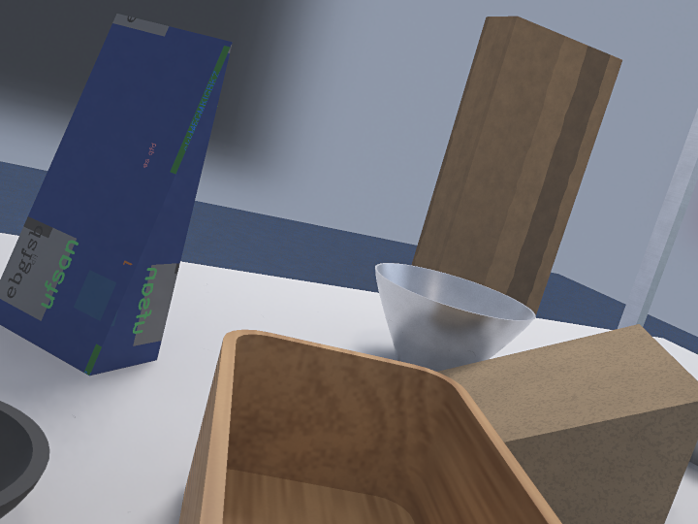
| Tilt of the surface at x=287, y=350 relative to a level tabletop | 90 deg |
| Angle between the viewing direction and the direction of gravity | 79 deg |
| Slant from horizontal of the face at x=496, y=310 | 63 deg |
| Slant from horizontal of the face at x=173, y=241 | 90 deg |
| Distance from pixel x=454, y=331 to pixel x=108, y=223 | 0.22m |
